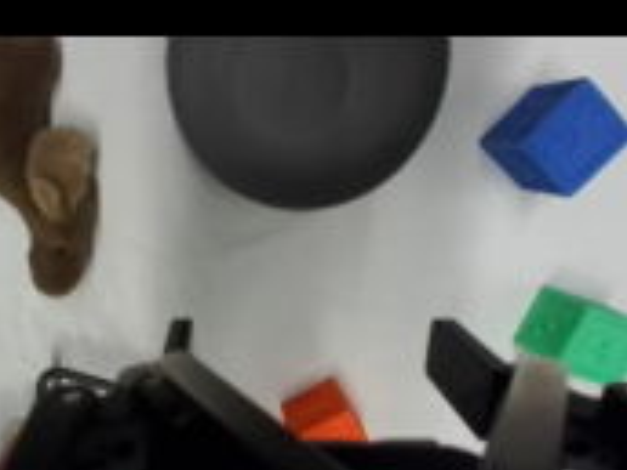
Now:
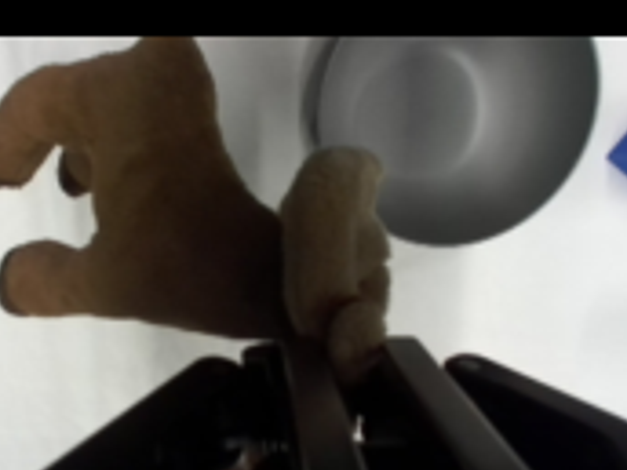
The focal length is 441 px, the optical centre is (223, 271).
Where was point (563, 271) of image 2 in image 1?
[429, 253]
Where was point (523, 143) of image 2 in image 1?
[388, 116]
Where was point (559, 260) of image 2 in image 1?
[426, 241]
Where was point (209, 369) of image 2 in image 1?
on the gripper
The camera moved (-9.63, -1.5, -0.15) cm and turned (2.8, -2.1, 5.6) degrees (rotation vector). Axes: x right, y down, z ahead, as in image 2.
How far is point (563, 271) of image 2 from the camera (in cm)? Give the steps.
Match in image 1: (429, 253)
Lens distortion: small
With the camera's turn undone = (429, 253) rotated by (-2.8, 2.1, -5.6) degrees = (447, 253)
Parallax in x = 447 - 563 = -116 px
Pixels from centre = 447 - 223 = 224 px
Depth = (focal length * move right - pixels from centre * move ahead) / parallax = (441 * (-9.63) - 224 * (-0.15)) / (-116) = (-4246.83 - (-33.6)) / (-116) = -4213.23 / (-116) = 36.3 cm
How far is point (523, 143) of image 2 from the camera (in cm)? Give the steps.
Match in image 1: (388, 116)
Lens distortion: small
With the camera's turn undone = (388, 116) rotated by (-2.8, 2.1, -5.6) degrees = (389, 122)
Parallax in x = 389 - 523 = -134 px
Pixels from centre = 389 - 223 = 166 px
Depth = (focal length * move right - pixels from centre * move ahead) / parallax = (441 * (-9.63) - 166 * (-0.15)) / (-134) = (-4246.83 - (-24.9)) / (-134) = -4221.93 / (-134) = 31.5 cm
